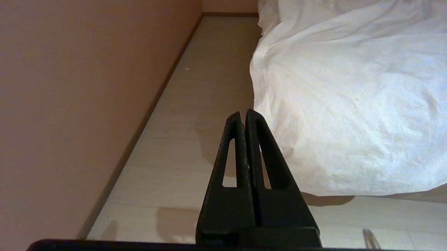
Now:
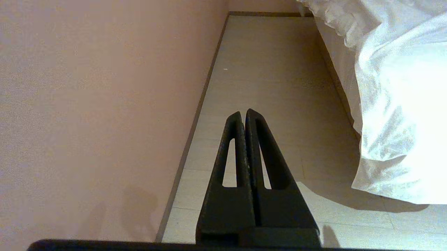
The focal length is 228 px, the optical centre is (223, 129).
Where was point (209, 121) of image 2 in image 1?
[159, 119]
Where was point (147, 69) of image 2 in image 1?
[55, 68]
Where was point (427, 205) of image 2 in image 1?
[349, 198]
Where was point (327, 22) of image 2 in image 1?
[259, 22]
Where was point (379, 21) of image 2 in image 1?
[281, 20]
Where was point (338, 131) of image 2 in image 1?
hidden
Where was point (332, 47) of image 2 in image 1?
hidden
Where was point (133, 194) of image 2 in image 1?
[39, 186]
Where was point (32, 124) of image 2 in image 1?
out of view
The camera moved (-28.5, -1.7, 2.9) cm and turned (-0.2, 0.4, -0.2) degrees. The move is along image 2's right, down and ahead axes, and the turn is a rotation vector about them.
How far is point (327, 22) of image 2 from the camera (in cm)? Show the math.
Match in image 1: (259, 22)
Lens distortion: small
Corrected for the turn = (259, 22) rotated by (0.2, -0.4, 0.2) degrees = (258, 21)
Shift in x = 258 - 327 = -69 px
Pixels from centre = 258 - 223 = 35 px
Depth = (focal length × move right - pixels from centre × move ahead) / shift = (228 × (-28.5) - 35 × 2.9) / (-69) = (-6498 - 101.5) / (-69) = -6599.5 / (-69) = 95.6 cm
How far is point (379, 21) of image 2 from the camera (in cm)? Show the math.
Match in image 1: (281, 20)
Lens distortion: small
Corrected for the turn = (281, 20) rotated by (0.2, -0.4, 0.2) degrees = (280, 19)
Shift in x = 280 - 379 = -99 px
Pixels from centre = 280 - 223 = 57 px
Depth = (focal length × move right - pixels from centre × move ahead) / shift = (228 × (-28.5) - 57 × 2.9) / (-99) = (-6498 - 165.3) / (-99) = -6663.3 / (-99) = 67.3 cm
